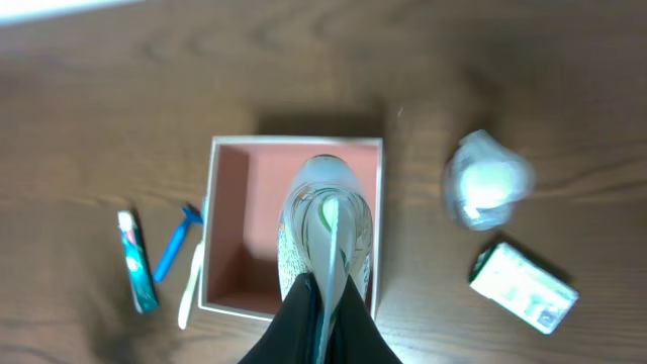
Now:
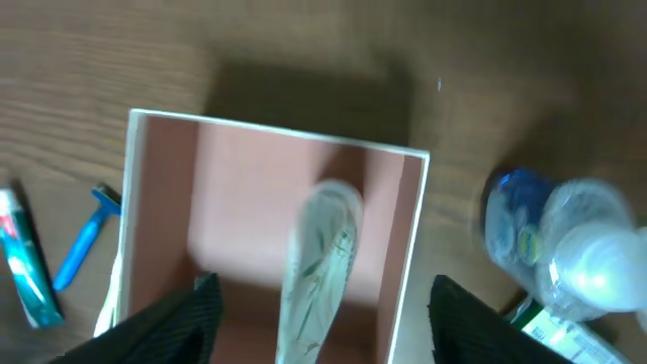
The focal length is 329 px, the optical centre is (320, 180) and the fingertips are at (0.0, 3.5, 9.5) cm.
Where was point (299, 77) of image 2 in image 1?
[310, 117]
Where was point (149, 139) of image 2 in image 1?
[220, 159]
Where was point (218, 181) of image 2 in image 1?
[262, 191]
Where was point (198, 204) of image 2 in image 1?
[249, 209]
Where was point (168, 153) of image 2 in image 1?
[231, 171]
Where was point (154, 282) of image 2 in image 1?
[220, 267]
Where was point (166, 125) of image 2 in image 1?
[231, 153]
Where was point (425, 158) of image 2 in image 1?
[377, 144]
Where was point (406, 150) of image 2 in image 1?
[368, 139]
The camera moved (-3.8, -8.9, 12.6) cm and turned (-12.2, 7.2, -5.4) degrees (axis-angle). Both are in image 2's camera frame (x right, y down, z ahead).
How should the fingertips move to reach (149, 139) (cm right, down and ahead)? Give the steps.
Same point in image 1: (220, 159)
Lens distortion: small
With the camera's turn undone = (220, 159) rotated by (12.2, -7.2, 5.4) degrees = (174, 71)
Parallax in y = 71 − 139 = -68 px
Pixels from centre = 71 − 180 = -109 px
Depth = (focal length × move down − pixels from centre × move ahead) ÷ parallax = (329 × (-8.9) − (-109) × 12.6) ÷ (-68) = (-2928.1 − (-1373.4)) ÷ (-68) = -1554.7 ÷ (-68) = 22.9 cm
Right of the camera = (x − centre x) × depth ÷ focal length = (149 − 320) × 22.9 ÷ 329 = -11.9 cm
Down from the camera = (y − centre y) × depth ÷ focal length = (139 − 180) × 22.9 ÷ 329 = -2.9 cm
Offset = (right, down, depth) − fingertips = (-11.9, -2.9, 22.9) − (0.0, 3.5, 9.5) = (-11.9, -6.4, 13.4) cm
Between the fingers? no
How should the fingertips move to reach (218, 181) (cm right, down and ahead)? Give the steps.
Same point in image 1: (262, 191)
Lens distortion: small
With the camera's turn undone = (262, 191) rotated by (12.2, -7.2, 5.4) degrees = (219, 112)
Parallax in y = 112 − 181 = -69 px
Pixels from centre = 112 − 180 = -68 px
Depth = (focal length × move down − pixels from centre × move ahead) ÷ parallax = (329 × (-8.9) − (-68) × 12.6) ÷ (-69) = (-2928.1 − (-856.8)) ÷ (-69) = -2071.3 ÷ (-69) = 30.0 cm
Right of the camera = (x − centre x) × depth ÷ focal length = (218 − 320) × 30.0 ÷ 329 = -9.3 cm
Down from the camera = (y − centre y) × depth ÷ focal length = (181 − 180) × 30.0 ÷ 329 = 0.1 cm
Offset = (right, down, depth) − fingertips = (-9.3, 0.1, 30.0) − (0.0, 3.5, 9.5) = (-9.3, -3.4, 20.5) cm
Between the fingers? no
